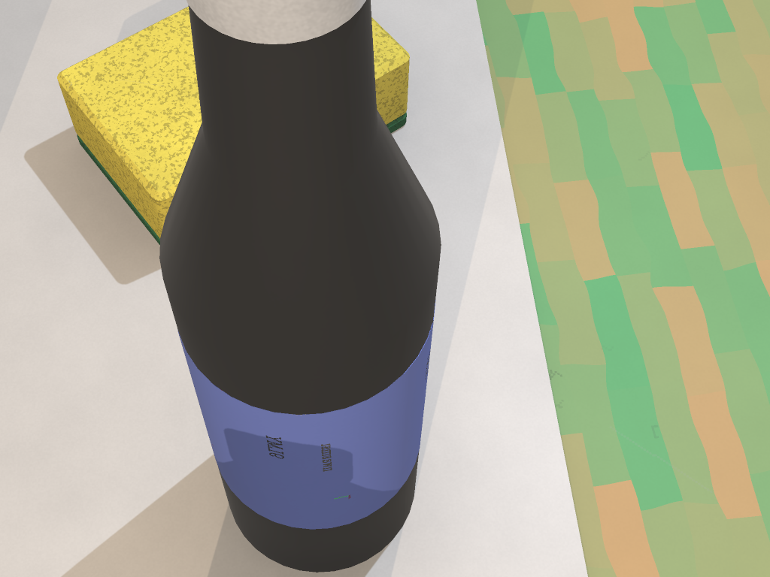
> Which of pixel <198, 193> or pixel <538, 232> is the shorter distance from the camera?
Pixel <198, 193>
> Along the viewing direction, how far away is pixel <597, 255>?
405 mm
> i need the depth for pixel <768, 170>
427 mm
> Who's farther from the camera here, pixel <280, 379> or pixel <661, 247>?
Pixel <661, 247>
